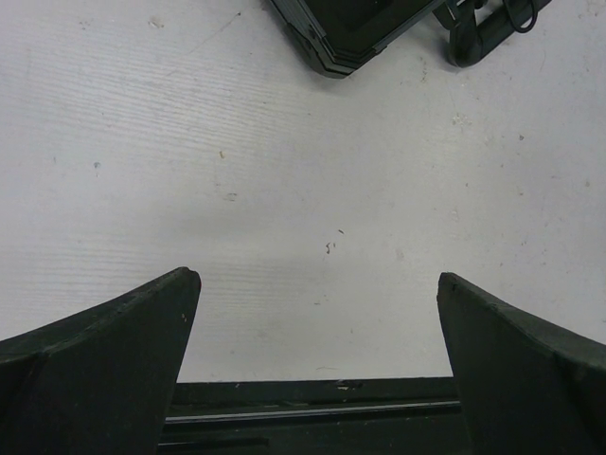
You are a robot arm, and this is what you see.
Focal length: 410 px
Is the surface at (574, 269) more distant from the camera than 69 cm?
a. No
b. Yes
a. No
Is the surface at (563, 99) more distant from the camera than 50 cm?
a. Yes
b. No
b. No
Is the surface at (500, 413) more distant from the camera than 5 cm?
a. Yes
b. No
a. Yes
